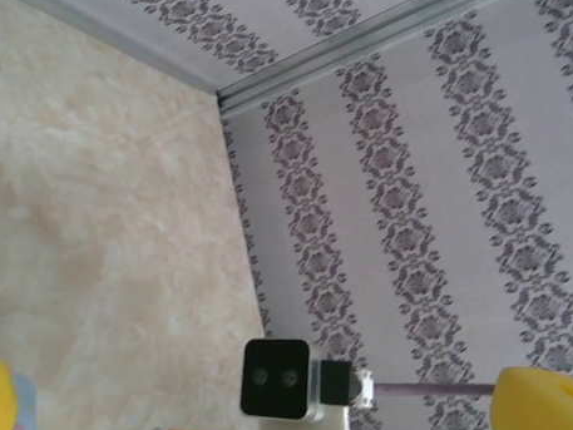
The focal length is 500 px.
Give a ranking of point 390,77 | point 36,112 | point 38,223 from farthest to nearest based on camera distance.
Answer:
point 390,77
point 36,112
point 38,223

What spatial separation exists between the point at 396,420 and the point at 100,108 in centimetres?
54.0

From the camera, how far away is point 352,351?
0.706m

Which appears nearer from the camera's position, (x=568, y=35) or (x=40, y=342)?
(x=40, y=342)

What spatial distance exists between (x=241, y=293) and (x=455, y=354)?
0.285m

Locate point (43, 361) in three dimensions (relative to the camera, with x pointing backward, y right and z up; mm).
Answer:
(-367, -187, -113)

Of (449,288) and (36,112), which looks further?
(449,288)

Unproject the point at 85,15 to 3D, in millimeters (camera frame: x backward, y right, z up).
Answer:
(-524, -221, 220)

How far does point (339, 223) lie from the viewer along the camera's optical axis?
731 mm

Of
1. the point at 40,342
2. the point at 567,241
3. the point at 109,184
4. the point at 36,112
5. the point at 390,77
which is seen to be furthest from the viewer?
the point at 390,77

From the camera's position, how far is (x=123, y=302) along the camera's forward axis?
0.460m

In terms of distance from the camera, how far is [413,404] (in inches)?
26.05

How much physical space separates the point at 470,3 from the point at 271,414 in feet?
2.031

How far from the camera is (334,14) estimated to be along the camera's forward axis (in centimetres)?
67.9

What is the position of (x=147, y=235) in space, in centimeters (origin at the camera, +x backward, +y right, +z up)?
(-51.8, -14.9, -2.1)

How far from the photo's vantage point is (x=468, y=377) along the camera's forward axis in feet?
2.094

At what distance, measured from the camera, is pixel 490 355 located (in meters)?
0.629

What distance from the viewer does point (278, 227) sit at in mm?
766

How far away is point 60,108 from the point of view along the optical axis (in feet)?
1.491

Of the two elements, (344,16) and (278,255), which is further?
(278,255)

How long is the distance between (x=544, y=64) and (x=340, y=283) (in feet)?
1.270

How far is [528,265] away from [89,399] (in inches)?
20.34

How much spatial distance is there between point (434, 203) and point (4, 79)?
0.527 m
